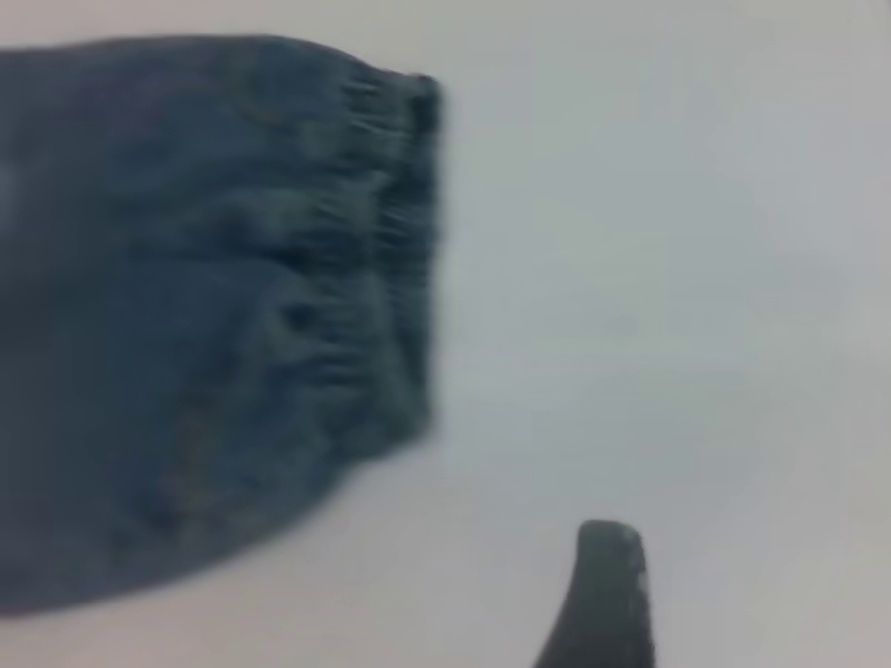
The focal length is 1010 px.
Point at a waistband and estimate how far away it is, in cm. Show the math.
Position in the image: (393, 245)
Edge pixels: (292, 249), (431, 256)
Apparent size = sqrt((431 - 292)**2 + (256 - 249)**2) = 139 px
Physical size ~ 7.7 cm
Depth = focal length * physical size / apparent size = 1010 * 7.7 / 139 = 55.9 cm
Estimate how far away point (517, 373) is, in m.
0.509
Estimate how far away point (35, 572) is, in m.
0.492
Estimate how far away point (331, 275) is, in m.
0.543
